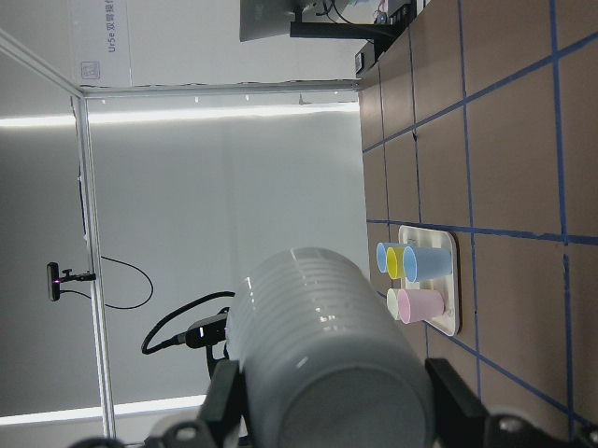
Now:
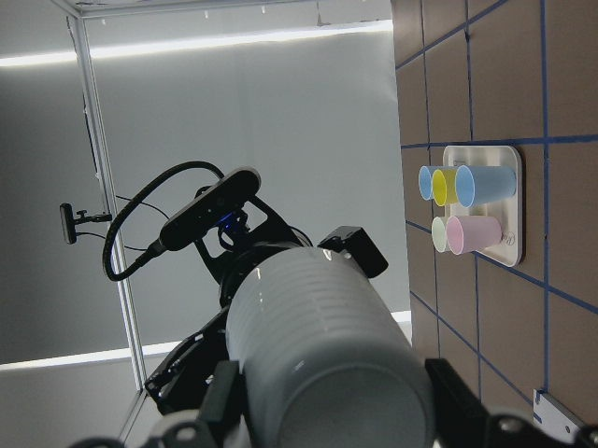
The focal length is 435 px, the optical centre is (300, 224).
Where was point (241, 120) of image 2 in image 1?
[225, 186]
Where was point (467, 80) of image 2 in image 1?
[416, 172]
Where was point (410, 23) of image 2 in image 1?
[373, 117]
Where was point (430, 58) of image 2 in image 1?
[388, 148]
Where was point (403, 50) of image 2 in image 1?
[367, 138]
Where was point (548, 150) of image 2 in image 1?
[473, 238]
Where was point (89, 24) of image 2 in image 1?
[90, 103]
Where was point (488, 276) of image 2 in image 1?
[435, 343]
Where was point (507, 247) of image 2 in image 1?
[448, 319]
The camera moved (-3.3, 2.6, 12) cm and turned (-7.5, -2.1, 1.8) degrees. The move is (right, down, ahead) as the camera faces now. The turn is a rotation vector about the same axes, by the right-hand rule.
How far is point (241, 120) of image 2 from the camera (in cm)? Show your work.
Match in image 1: (225, 186)
Lens distortion: small
Without the rotation = (225, 186) rotated by (7.5, 2.1, -1.8) degrees = (238, 130)
Disparity in y = 130 - 120 = 10 px
Pixels from centre = 130 - 224 = -94 px
Depth = (focal length * move down - pixels from centre * move ahead) / disparity = (435 * 2.6 - (-94) * 12) / 10 = (1131 - (-1128)) / 10 = 2259 / 10 = 225.9 cm
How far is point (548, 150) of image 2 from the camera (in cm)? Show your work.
Match in image 1: (473, 238)
Lens distortion: small
Without the rotation = (473, 238) rotated by (7.5, 2.1, -1.8) degrees = (492, 175)
Disparity in x = 492 - 548 = -56 px
Pixels from centre = 492 - 300 = 192 px
Depth = (focal length * move right - pixels from centre * move ahead) / disparity = (435 * (-3.3) - 192 * 12) / (-56) = (-1435.5 - 2304) / (-56) = -3739.5 / (-56) = 66.8 cm
